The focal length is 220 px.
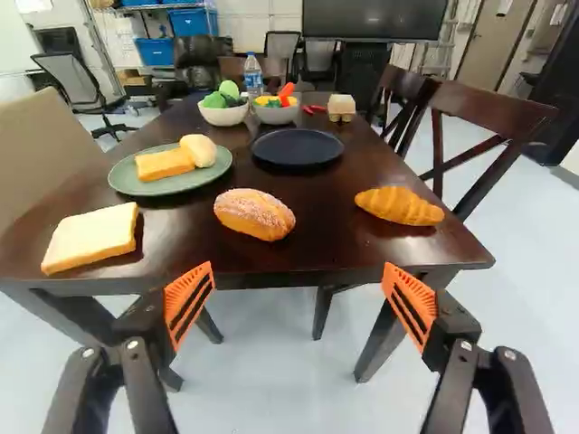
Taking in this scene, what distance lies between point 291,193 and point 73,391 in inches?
14.93

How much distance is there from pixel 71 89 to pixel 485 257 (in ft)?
10.96

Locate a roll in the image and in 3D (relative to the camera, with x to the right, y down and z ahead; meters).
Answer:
(198, 149), at (-0.216, -0.165, 0.469)

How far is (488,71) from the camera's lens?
365.7cm

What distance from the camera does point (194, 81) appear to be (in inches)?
99.76

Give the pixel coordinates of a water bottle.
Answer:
[253, 74]

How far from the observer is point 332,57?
3.16 meters

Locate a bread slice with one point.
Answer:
(91, 238)

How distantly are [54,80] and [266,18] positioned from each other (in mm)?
2805

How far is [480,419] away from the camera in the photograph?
70.1 cm

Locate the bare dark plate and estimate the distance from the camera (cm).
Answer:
[298, 146], 60.5 cm

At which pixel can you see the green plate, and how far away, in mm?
(136, 185), 425 mm

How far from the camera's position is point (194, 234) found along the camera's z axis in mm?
337

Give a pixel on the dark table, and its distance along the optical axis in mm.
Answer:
(325, 207), 397 mm

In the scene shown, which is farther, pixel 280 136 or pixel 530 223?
pixel 530 223

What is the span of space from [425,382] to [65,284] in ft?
3.36

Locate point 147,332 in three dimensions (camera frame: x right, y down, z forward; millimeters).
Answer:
(-77, 54, 109)

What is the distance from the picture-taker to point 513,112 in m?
0.49

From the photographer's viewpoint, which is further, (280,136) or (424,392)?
(424,392)

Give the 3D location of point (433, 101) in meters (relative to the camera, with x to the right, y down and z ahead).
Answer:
(0.447, -0.407, 0.705)

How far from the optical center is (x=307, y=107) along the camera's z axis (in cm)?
90.9

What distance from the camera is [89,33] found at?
10.207ft
